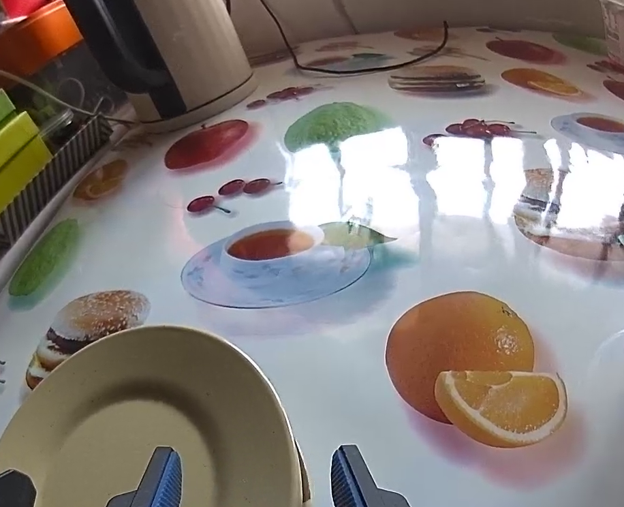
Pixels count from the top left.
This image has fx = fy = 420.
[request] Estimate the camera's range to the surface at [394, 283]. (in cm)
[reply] 19.9
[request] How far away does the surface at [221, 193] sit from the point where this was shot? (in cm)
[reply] 29.8
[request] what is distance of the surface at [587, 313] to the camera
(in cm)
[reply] 16.2
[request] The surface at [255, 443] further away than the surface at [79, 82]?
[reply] no
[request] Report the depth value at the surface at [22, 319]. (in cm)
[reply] 26.4
